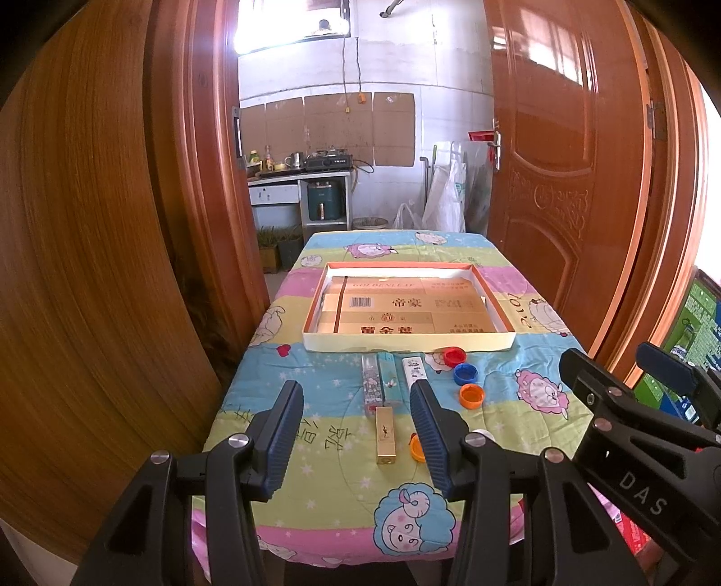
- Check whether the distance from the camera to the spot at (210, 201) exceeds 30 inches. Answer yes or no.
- no
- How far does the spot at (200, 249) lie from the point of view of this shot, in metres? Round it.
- 0.30 metres from the camera.
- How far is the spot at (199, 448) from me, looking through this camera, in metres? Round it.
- 0.26 metres from the camera.
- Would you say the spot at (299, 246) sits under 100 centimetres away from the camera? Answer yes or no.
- no
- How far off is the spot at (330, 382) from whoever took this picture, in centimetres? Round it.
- Somewhere near 33 centimetres.
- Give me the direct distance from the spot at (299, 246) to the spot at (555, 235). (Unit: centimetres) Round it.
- Best guess: 174 centimetres.
